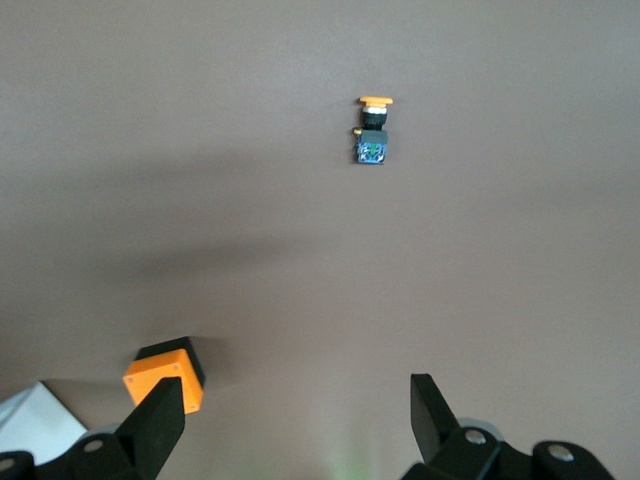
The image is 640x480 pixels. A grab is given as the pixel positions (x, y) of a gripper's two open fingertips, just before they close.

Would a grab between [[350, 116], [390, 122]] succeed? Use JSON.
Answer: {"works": true}

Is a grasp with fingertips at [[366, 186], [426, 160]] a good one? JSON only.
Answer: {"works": false, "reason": "misses"}

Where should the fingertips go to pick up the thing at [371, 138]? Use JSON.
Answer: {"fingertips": [[344, 129], [391, 132]]}

